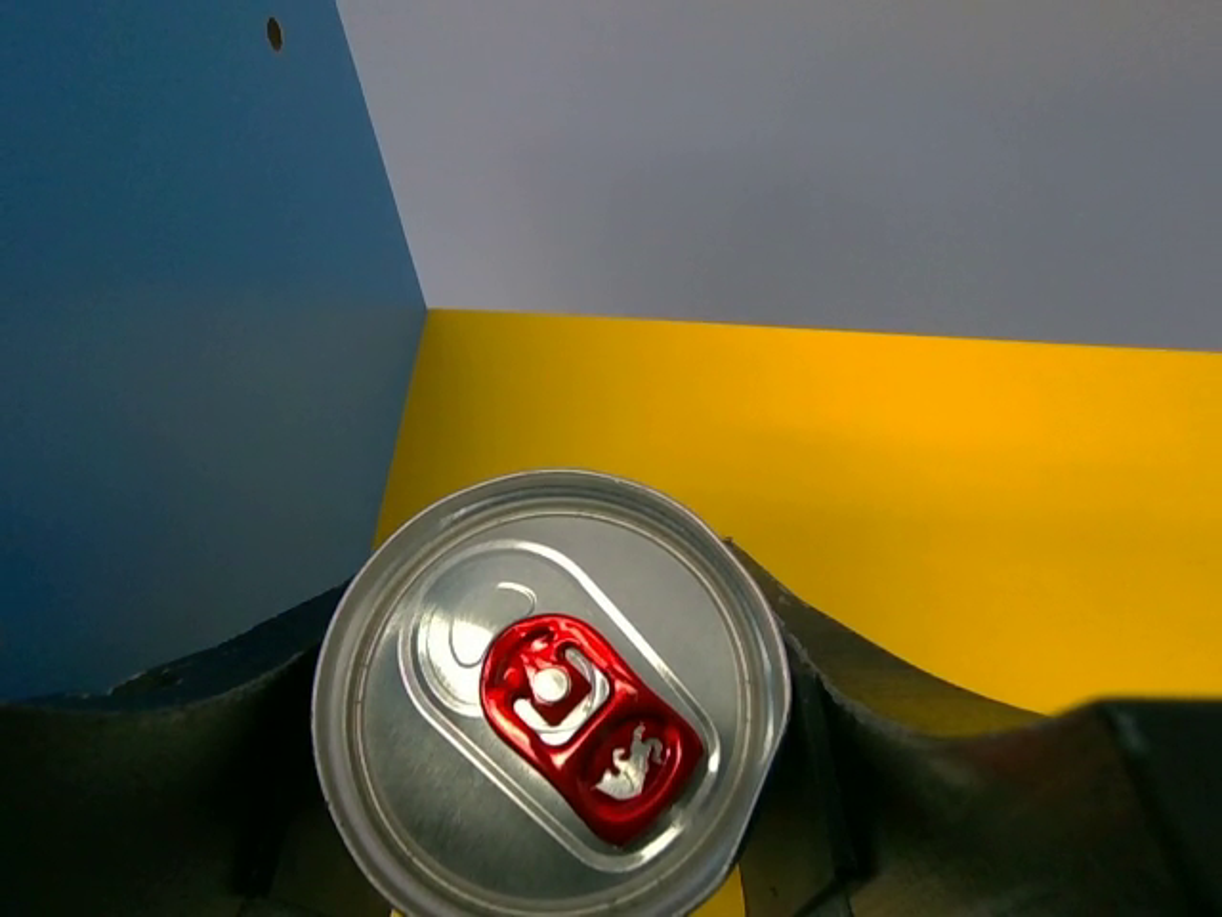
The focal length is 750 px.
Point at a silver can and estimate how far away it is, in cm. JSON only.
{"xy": [554, 679], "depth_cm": 7.8}
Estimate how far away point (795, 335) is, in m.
0.267
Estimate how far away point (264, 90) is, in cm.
14.5
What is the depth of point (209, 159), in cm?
12.8
